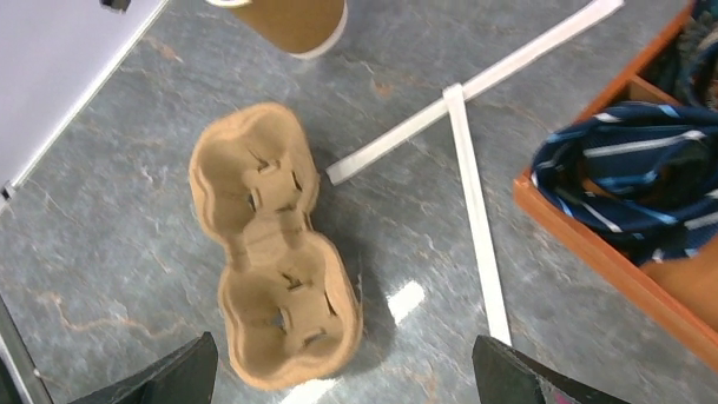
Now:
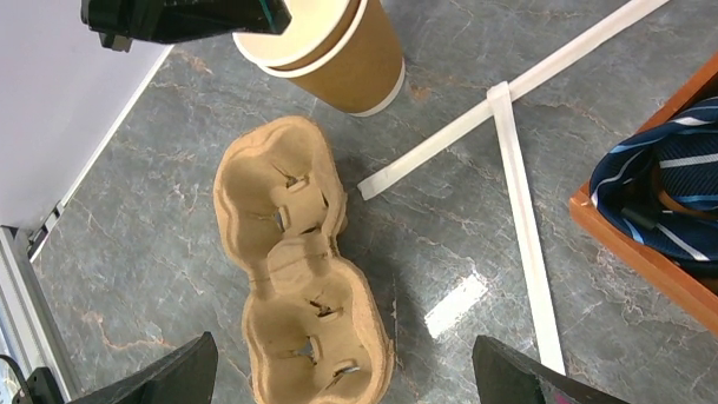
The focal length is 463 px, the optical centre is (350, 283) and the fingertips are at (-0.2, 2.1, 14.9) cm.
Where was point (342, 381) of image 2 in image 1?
[312, 346]
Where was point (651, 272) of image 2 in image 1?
[577, 243]
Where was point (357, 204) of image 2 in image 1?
[326, 188]
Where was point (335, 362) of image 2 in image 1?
[304, 330]
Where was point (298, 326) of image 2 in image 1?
[270, 298]
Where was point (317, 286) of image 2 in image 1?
[291, 259]
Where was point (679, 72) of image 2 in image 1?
[597, 84]
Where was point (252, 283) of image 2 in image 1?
[229, 256]
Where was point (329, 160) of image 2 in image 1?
[304, 144]
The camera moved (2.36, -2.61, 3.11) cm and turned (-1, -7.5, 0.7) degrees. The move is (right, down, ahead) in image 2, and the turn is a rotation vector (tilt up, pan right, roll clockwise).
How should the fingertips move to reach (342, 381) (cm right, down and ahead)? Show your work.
Match in image 1: (312, 346)
Lens distortion: small
Without the rotation = (312, 346) rotated by (1, 7.5, -0.7) degrees = (373, 338)
Parallax in y = 338 - 381 = -43 px
Pixels from centre = 338 - 283 = 55 px
Depth = (focal length * move down - pixels from centre * move ahead) / parallax = (463 * (-2.61) - 55 * 3.11) / (-43) = (-1208.43 - 171.05) / (-43) = -1379.48 / (-43) = 32.1 cm
Right of the camera = (x - centre x) * depth / focal length = (342 - 350) * 32.1 / 463 = -0.6 cm
Down from the camera = (y - centre y) * depth / focal length = (381 - 283) * 32.1 / 463 = 6.8 cm
Offset = (right, down, depth) - fingertips = (-0.6, 6.8, 32.1) - (-0.2, 2.1, 14.9) = (-0.4, 4.7, 17.2) cm
Would closing now pinch that exact spot? no
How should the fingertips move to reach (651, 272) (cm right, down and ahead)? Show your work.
Match in image 1: (577, 243)
Lens distortion: small
Without the rotation = (577, 243) rotated by (1, 7.5, -0.7) degrees = (658, 228)
Parallax in y = 228 - 272 = -44 px
Pixels from centre = 228 - 283 = -55 px
Depth = (focal length * move down - pixels from centre * move ahead) / parallax = (463 * (-2.61) - (-55) * 3.11) / (-44) = (-1208.43 - (-171.05)) / (-44) = -1037.38 / (-44) = 23.6 cm
Right of the camera ~ 15.5 cm
Down from the camera ~ -0.6 cm
Offset = (right, down, depth) - fingertips = (15.5, -0.6, 23.6) - (-0.2, 2.1, 14.9) = (15.7, -2.7, 8.7) cm
Would closing now pinch that exact spot? no
